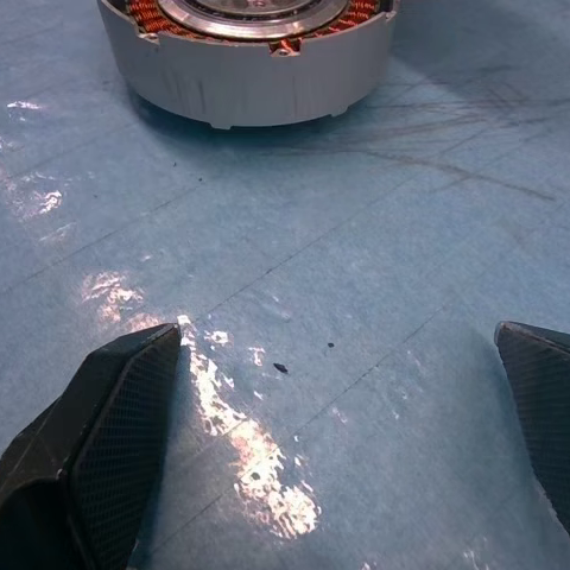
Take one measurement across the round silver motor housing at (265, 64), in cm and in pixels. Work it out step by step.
Physical size ≈ 7.9 cm
Edge pixels: (118, 64), (385, 64)
Apparent size = 385 - 118 = 267 px
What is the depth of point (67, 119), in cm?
14.9
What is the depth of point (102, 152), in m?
0.14
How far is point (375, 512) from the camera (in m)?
0.09
